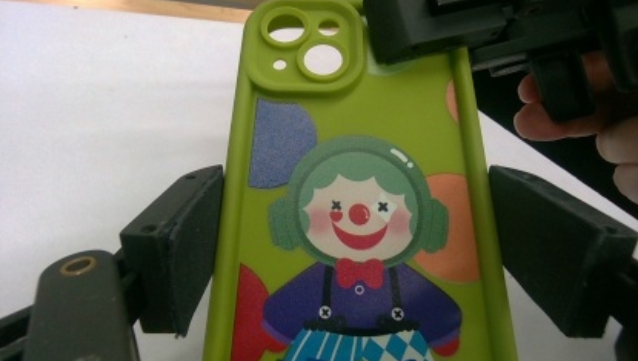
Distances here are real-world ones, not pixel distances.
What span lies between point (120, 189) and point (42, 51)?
144 mm

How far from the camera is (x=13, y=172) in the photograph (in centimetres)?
15.6

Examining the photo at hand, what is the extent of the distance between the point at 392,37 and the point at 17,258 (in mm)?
162

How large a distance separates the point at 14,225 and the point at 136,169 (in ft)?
0.185

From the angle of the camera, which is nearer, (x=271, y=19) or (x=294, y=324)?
(x=294, y=324)

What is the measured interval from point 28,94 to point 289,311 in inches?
8.70

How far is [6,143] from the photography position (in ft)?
0.548

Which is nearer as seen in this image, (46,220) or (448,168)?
(448,168)

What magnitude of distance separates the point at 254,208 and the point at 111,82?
0.208 metres

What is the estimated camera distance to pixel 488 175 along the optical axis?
0.086 m

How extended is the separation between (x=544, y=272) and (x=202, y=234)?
0.244 ft

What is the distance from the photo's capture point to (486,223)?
81 mm

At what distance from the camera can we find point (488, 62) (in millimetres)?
132

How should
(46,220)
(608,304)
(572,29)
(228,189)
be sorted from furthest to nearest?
(46,220), (572,29), (228,189), (608,304)

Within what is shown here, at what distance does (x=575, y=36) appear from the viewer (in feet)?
0.407

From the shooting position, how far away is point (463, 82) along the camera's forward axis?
0.314ft

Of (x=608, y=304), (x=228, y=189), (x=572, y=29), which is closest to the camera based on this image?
(x=608, y=304)

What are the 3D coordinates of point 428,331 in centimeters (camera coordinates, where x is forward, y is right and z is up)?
(7.2, 2.4, -3.3)

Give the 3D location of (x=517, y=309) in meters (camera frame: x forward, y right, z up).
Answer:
(0.198, 0.119, -0.078)

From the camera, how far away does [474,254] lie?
0.079m

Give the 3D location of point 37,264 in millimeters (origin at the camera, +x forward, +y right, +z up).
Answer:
(131, -111, -33)

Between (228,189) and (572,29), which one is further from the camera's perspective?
(572,29)

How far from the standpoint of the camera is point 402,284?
0.249 ft
